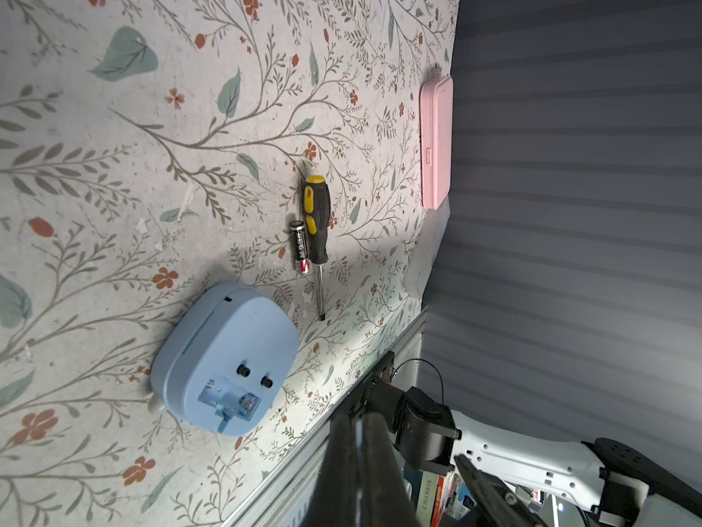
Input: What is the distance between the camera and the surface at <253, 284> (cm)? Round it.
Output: 25
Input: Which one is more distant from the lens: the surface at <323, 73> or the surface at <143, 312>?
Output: surface at <323, 73>
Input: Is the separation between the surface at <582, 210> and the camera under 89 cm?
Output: Yes
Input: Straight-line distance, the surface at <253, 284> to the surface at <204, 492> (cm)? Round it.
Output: 17
